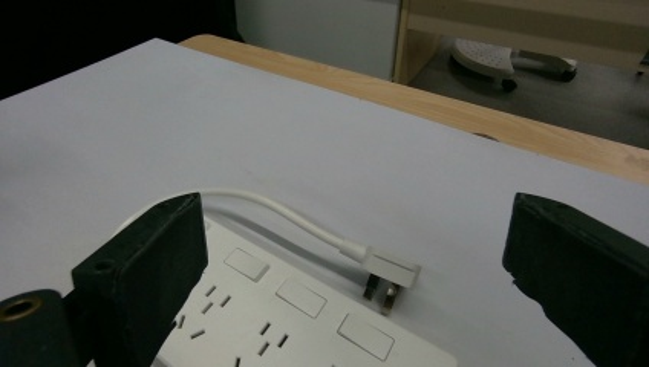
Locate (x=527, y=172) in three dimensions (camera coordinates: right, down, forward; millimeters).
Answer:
(191, -10, 310)

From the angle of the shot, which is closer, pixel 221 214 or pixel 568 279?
pixel 568 279

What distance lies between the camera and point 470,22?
1.226m

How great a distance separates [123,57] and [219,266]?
0.472 meters

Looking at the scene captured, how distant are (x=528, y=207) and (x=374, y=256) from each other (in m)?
0.131

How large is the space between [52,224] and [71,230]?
21 millimetres

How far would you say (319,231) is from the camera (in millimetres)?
229

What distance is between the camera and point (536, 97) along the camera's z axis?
1.540 metres

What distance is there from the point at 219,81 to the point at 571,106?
5.345ft

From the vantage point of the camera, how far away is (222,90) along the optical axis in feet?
1.432

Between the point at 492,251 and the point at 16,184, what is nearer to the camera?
the point at 492,251

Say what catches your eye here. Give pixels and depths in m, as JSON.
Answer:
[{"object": "plug", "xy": [386, 274], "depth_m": 0.204}, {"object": "strip", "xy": [291, 321], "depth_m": 0.191}]

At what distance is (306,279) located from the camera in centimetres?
21.0

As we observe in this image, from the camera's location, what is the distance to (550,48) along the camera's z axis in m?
1.158

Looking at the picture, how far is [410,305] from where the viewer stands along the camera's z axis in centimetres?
22.1

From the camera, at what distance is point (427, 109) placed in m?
0.426

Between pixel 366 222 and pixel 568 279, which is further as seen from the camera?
pixel 366 222

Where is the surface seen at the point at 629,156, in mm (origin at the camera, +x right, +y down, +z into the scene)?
(320, -28, 346)
